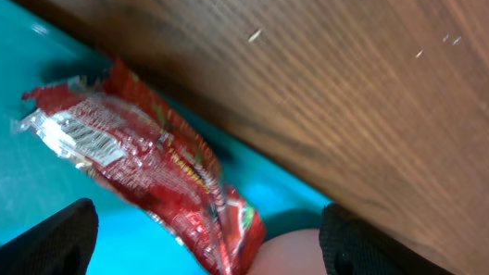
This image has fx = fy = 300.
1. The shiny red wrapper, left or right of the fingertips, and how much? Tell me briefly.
2.3 cm left to line up with the shiny red wrapper.
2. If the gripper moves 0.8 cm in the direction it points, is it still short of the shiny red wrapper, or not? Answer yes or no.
yes
